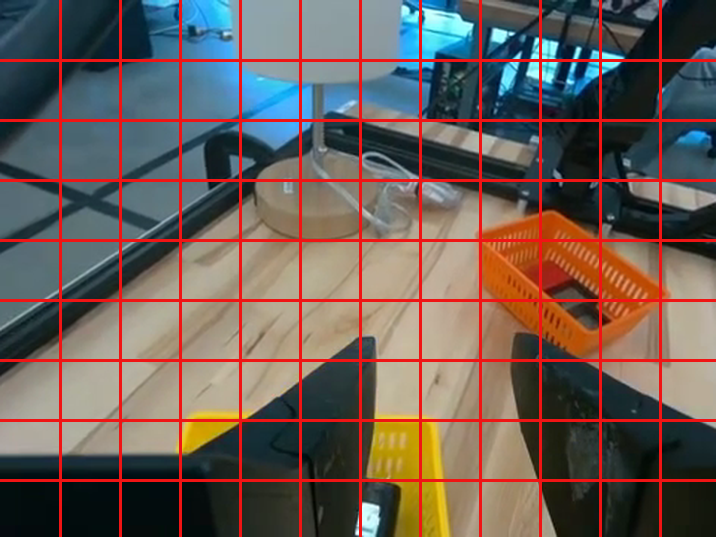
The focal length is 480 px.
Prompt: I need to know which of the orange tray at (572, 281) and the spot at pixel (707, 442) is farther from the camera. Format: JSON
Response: {"value": "orange tray at (572, 281)"}

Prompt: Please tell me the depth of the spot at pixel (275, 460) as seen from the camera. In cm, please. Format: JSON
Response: {"value_cm": 5.7}

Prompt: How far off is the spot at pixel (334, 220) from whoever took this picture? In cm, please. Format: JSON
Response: {"value_cm": 53.2}

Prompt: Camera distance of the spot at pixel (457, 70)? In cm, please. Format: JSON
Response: {"value_cm": 246.2}

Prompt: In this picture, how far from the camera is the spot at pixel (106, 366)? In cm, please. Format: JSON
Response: {"value_cm": 40.0}

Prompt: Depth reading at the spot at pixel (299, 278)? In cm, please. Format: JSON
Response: {"value_cm": 49.1}

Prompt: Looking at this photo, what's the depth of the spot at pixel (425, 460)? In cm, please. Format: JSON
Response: {"value_cm": 28.3}

